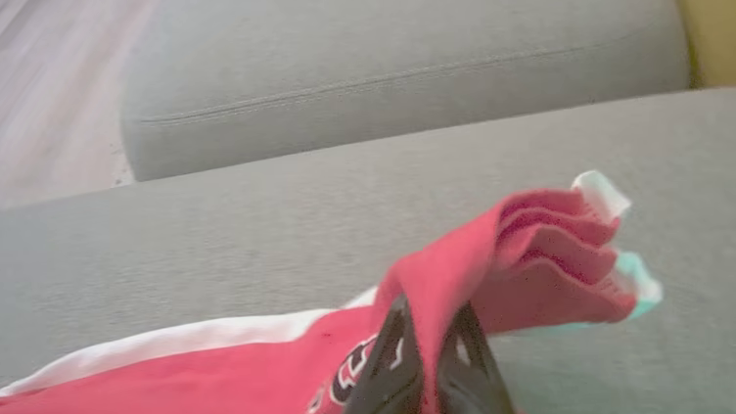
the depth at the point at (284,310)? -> ~24.2 cm
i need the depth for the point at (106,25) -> ~148.1 cm
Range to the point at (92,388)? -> ~20.6 cm
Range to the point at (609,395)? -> ~17.7 cm
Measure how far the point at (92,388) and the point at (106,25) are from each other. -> ~152.3 cm
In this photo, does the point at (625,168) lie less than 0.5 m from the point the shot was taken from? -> yes
